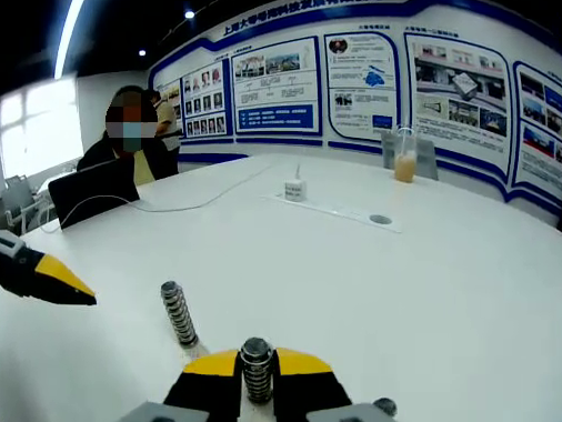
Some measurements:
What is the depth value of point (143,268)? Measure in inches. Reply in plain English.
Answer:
Seen from the camera, point (143,268) lies at a depth of 9.6in.
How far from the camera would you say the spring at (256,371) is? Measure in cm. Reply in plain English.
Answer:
The spring at (256,371) has a depth from the camera of 9.1cm.
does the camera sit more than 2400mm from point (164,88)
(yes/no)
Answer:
yes
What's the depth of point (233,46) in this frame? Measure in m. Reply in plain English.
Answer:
Point (233,46) appears at a camera distance of 2.381m.
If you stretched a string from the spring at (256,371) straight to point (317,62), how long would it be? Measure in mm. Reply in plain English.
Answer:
The estimated distance from point (317,62) to the spring at (256,371) is 2434mm.
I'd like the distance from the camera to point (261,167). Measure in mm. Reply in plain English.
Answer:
The distance from the camera to point (261,167) is 826mm.
